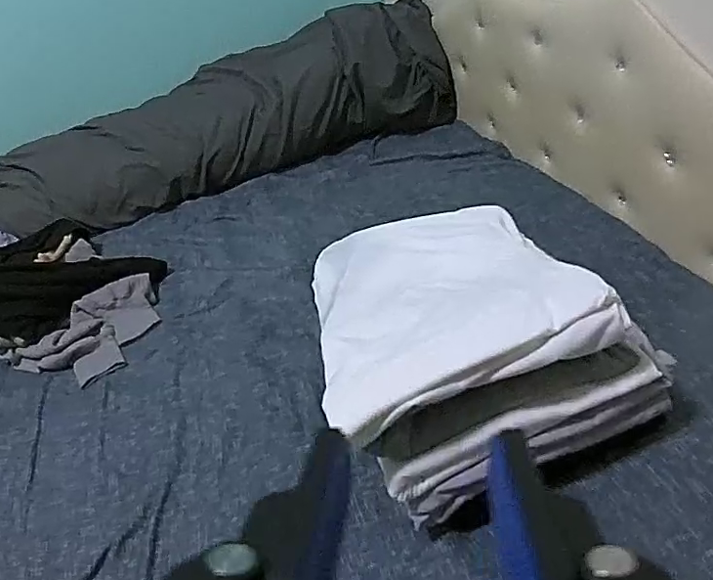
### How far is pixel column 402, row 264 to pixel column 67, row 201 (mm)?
859 mm.

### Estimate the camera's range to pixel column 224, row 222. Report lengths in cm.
112.1 cm.

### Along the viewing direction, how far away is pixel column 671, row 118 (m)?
0.622 m.

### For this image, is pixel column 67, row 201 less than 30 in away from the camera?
No.

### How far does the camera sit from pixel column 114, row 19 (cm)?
124.9 cm.

